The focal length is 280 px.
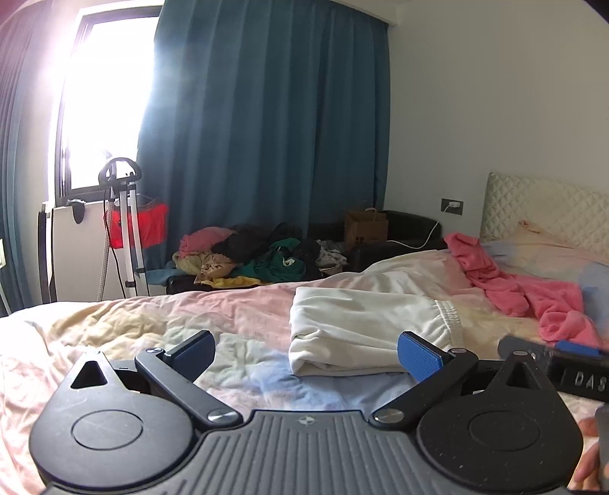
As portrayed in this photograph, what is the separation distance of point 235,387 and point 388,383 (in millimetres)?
279

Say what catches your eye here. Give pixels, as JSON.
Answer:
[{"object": "window", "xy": [102, 103]}]

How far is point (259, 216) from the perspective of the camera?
6.123 ft

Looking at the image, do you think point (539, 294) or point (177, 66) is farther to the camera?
point (177, 66)

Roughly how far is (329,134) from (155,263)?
4.814 ft

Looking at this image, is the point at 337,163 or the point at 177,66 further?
the point at 337,163

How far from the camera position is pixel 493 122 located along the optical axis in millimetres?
1239

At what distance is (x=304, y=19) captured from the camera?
157.3 cm

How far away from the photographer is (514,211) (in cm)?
118.6

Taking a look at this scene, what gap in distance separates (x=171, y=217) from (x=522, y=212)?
2.05 m

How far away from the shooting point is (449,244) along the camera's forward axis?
39.59 inches

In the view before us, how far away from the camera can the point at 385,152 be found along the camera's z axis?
2084mm

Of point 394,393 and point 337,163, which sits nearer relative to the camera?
point 394,393

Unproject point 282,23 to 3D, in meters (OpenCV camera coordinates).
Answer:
(-0.194, -1.771, 1.526)

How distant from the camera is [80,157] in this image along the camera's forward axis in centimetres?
143.8

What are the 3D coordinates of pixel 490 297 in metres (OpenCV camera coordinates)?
(0.625, 0.116, 0.827)

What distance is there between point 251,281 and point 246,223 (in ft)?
2.02

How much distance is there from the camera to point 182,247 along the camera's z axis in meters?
1.53
